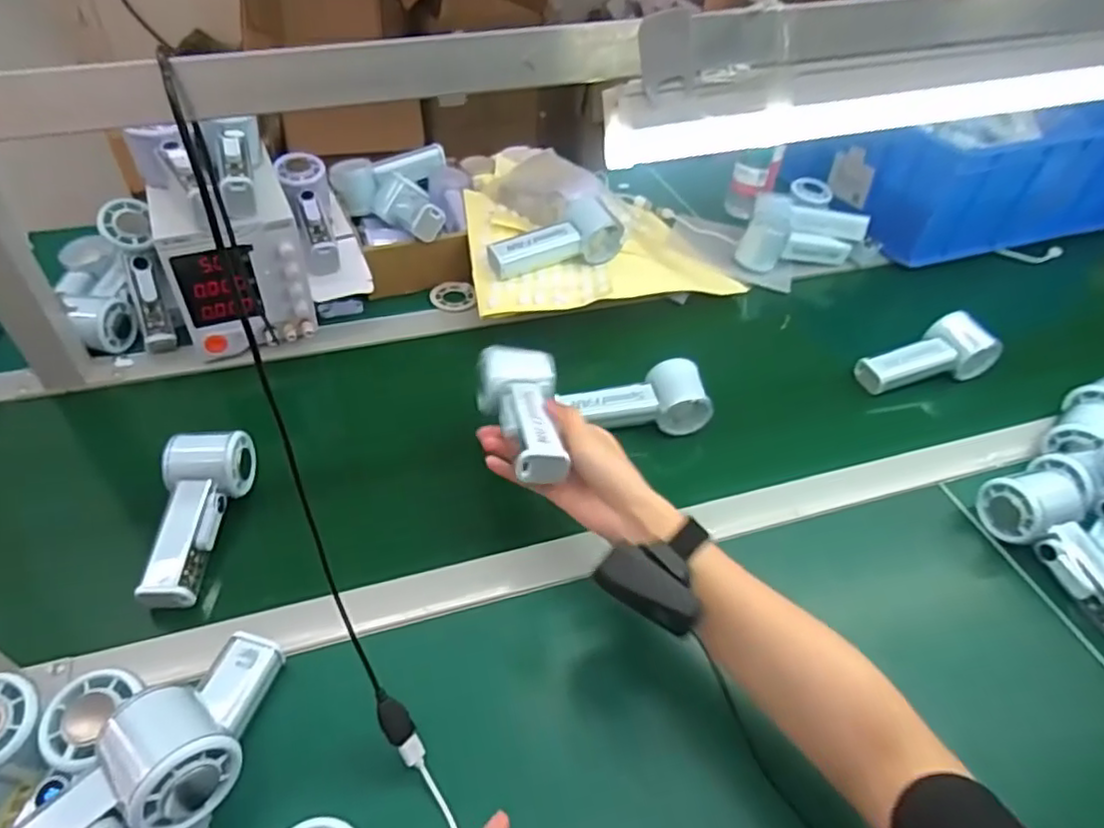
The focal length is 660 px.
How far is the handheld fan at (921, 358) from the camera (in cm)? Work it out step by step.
Edges: (868, 393), (989, 332)
Real span ≈ 15.0 cm
Span in pixels = √((989 - 868)² + (393 - 332)²) = 136 px
Distance from the camera = focal length × real span / span in pixels = 660 × 15.0 / 136 = 72.8 cm
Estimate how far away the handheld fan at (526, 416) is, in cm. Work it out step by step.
Edges: (509, 346), (531, 485)
Real span ≈ 11.6 cm
Span in pixels = √((531 - 509)² + (485 - 346)²) = 141 px
Distance from the camera = focal length × real span / span in pixels = 660 × 11.6 / 141 = 54.3 cm
